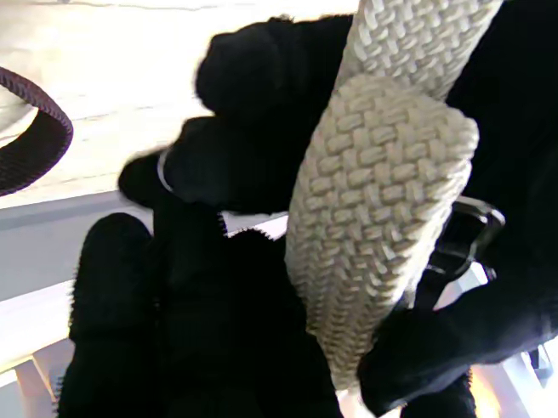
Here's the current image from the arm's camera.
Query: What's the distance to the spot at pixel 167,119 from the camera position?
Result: Roughly 396 mm.
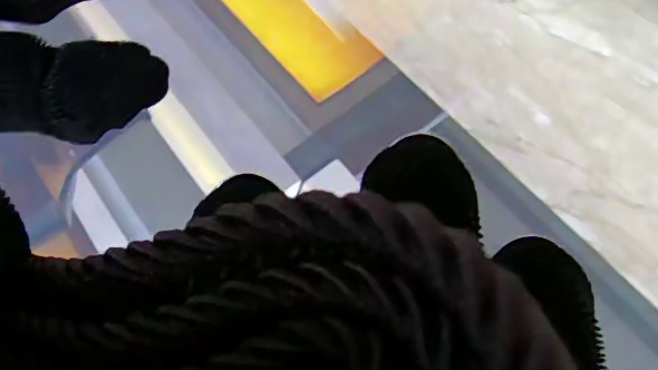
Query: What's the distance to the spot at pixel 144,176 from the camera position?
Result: Roughly 511 mm.
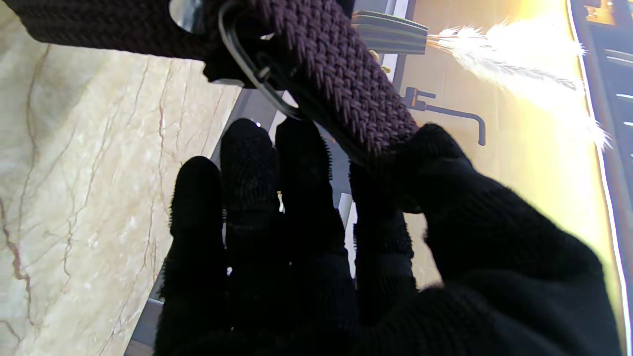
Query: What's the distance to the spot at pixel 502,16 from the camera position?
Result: Roughly 594 mm.
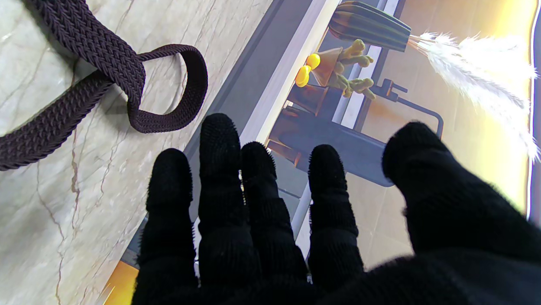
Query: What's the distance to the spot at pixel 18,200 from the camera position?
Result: Roughly 170 mm.
